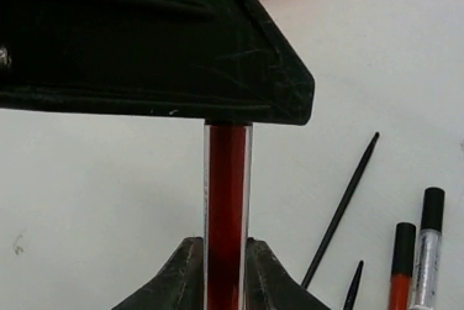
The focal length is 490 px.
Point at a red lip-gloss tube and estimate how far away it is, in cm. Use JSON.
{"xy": [226, 162], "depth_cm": 13.9}
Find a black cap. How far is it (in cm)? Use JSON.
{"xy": [435, 195], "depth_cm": 33.3}
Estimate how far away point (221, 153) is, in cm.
13.9
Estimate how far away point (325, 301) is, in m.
0.32
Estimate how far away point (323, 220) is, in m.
0.35
